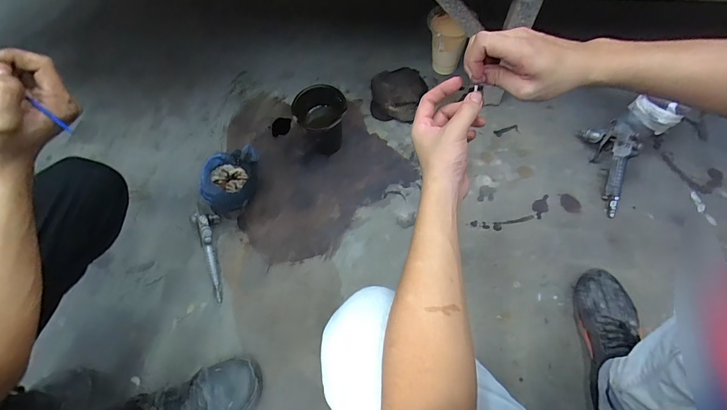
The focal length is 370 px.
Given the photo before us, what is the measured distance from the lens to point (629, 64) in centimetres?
39.0

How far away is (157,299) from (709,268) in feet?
3.59

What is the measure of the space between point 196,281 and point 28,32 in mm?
1258

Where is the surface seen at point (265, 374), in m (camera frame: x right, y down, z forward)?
(-0.177, 0.307, 0.662)

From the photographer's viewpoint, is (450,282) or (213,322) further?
(213,322)

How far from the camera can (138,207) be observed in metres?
0.84

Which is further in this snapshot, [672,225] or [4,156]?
[672,225]

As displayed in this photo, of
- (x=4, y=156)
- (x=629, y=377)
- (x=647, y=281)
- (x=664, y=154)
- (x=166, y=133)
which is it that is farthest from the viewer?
(x=166, y=133)

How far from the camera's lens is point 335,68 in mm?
1026

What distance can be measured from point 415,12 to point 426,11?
0.02 metres

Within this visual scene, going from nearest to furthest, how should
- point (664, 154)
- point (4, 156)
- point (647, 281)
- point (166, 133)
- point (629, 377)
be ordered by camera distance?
1. point (4, 156)
2. point (629, 377)
3. point (647, 281)
4. point (664, 154)
5. point (166, 133)

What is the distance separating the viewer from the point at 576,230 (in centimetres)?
75.6

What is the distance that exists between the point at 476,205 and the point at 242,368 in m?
0.56

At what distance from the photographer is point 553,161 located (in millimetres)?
827

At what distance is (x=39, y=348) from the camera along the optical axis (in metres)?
0.76

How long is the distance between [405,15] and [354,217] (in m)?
0.44

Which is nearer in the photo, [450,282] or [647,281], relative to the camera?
[450,282]

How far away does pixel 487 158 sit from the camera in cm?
83.7

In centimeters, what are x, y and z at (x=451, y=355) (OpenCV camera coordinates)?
(7.7, 13.1, 31.9)

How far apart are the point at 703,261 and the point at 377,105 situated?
2.427ft

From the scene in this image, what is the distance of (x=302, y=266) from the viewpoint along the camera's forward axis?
0.77 m

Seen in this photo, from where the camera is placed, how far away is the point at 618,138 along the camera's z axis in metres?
0.76

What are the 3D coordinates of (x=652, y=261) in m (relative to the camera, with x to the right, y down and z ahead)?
(0.570, 0.110, 0.720)
